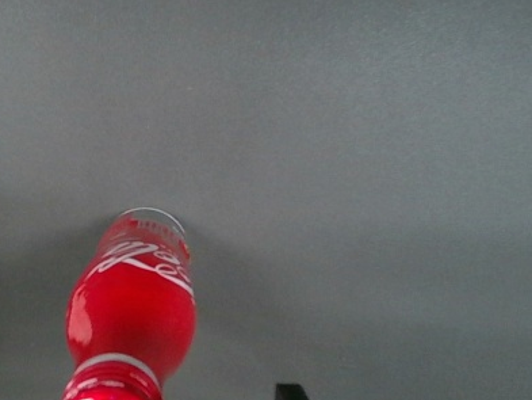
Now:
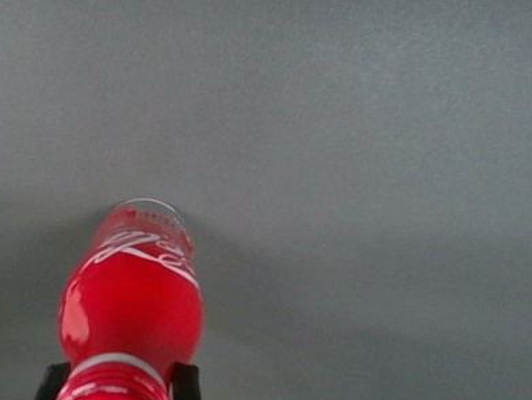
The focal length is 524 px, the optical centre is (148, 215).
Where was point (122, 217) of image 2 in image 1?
[124, 227]
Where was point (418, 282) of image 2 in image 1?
[401, 280]
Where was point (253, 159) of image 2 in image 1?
[246, 167]
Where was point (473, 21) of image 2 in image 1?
[450, 37]
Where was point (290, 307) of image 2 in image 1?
[281, 304]
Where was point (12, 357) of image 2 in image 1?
[22, 352]
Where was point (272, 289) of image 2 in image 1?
[265, 287]
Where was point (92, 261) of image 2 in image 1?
[96, 269]
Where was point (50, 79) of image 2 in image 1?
[56, 93]
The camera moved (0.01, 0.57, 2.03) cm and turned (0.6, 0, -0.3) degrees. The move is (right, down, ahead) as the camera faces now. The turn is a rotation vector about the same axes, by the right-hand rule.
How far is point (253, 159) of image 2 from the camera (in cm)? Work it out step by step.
In image 1: (246, 167)
Lens distortion: small
Corrected for the turn = (246, 167) rotated by (-0.6, 0, 0.3) degrees = (246, 173)
Parallax in y = 173 - 159 = 14 px
Pixels from centre = 173 - 215 = -42 px
Depth = (focal length * move down - pixels from centre * move ahead) / parallax = (524 * 0.57 - (-42) * 2.03) / 14 = (298.68 - (-85.26)) / 14 = 383.94 / 14 = 27.4 cm
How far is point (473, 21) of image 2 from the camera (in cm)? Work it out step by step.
In image 1: (450, 37)
Lens distortion: small
Corrected for the turn = (450, 37) rotated by (-0.6, 0, 0.3) degrees = (450, 45)
Parallax in y = 45 - 21 = 24 px
Pixels from centre = 45 - 215 = -170 px
Depth = (focal length * move down - pixels from centre * move ahead) / parallax = (524 * 0.57 - (-170) * 2.03) / 24 = (298.68 - (-345.1)) / 24 = 643.78 / 24 = 26.8 cm
